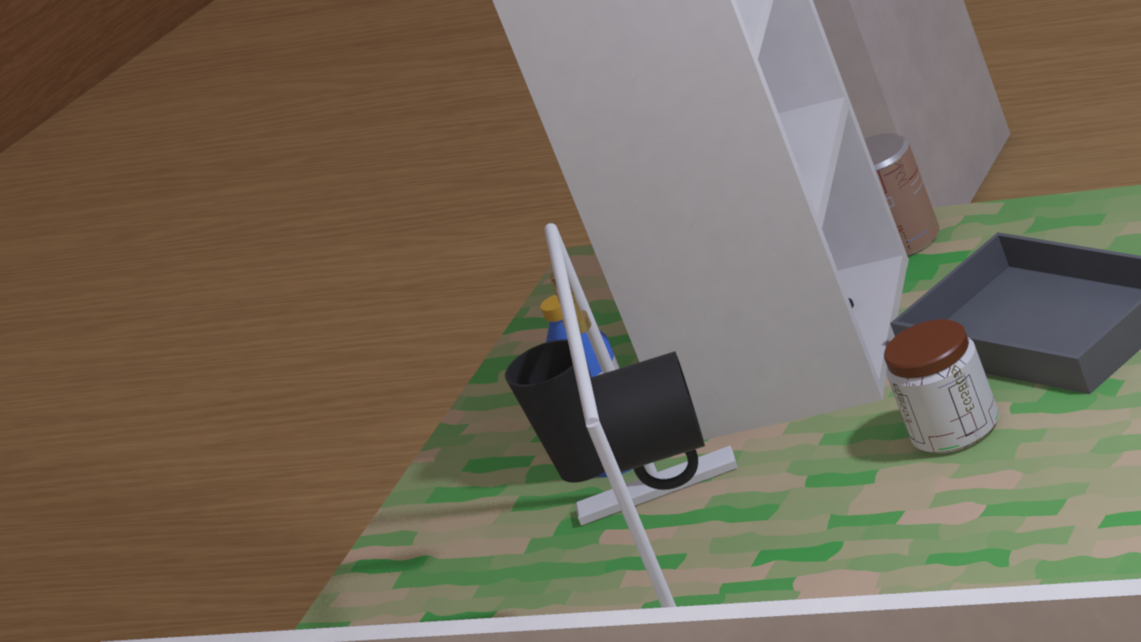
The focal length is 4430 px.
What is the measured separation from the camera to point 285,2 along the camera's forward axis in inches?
289.26

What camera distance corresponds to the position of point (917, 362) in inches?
160.68

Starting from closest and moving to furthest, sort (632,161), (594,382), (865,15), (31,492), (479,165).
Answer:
(594,382), (632,161), (865,15), (31,492), (479,165)

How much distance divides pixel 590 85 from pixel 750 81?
0.151 m

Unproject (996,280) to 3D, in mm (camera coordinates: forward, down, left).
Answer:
(4368, -40, -420)

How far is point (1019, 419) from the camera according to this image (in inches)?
162.59

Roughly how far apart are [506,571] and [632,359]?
36.4cm

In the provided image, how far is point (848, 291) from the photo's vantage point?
14.551 feet

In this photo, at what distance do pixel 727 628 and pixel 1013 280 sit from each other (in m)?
0.999

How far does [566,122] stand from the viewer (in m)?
4.148

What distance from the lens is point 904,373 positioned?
13.414ft

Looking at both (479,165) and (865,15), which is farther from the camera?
(479,165)

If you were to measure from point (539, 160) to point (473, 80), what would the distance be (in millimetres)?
376

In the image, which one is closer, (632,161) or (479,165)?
(632,161)

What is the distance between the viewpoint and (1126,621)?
328.9 centimetres

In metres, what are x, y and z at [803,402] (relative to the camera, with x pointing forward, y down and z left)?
(4.268, 0.079, -0.224)

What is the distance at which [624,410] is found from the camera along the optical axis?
3845 millimetres
